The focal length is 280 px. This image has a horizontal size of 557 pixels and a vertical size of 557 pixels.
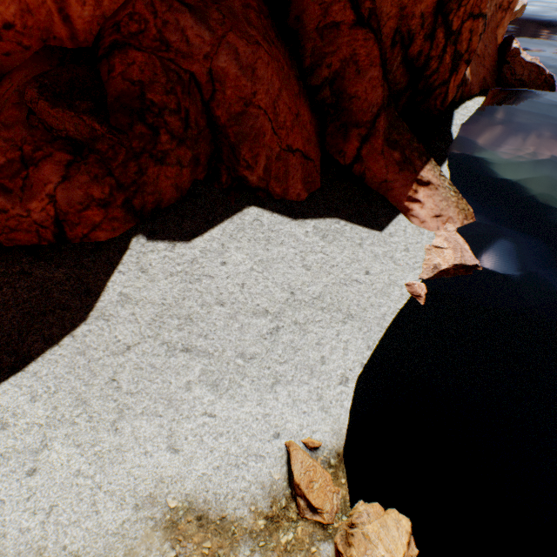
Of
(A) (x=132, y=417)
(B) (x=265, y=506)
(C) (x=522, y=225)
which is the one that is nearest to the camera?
(B) (x=265, y=506)

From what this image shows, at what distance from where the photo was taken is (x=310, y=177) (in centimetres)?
1055

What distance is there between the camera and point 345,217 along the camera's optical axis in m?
10.6

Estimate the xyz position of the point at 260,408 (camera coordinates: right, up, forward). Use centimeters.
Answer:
(-44, -320, 685)

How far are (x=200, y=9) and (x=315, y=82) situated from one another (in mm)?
4781

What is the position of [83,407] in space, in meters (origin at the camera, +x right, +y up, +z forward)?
(-4.36, -2.88, 6.21)

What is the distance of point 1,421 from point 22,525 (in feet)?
6.78

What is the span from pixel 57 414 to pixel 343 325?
24.5 ft

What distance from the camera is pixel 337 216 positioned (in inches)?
413

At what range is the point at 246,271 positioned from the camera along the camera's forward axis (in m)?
8.41

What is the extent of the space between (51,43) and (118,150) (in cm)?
475

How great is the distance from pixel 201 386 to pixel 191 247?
154 inches

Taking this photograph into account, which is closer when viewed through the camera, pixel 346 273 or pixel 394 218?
pixel 346 273

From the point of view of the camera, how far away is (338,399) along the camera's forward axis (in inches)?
297

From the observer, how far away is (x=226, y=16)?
9148 millimetres

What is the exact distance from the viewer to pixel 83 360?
6707 millimetres

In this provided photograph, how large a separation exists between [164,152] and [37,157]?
3186mm

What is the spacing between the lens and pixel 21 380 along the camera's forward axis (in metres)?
6.37

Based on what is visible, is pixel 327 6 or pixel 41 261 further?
pixel 327 6

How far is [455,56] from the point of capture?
16.3m

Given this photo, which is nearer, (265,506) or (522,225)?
(265,506)

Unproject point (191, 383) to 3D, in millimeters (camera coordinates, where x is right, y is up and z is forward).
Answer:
(-2111, -2557, 6789)

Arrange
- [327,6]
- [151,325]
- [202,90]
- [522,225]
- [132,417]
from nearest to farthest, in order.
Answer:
[132,417], [151,325], [202,90], [327,6], [522,225]
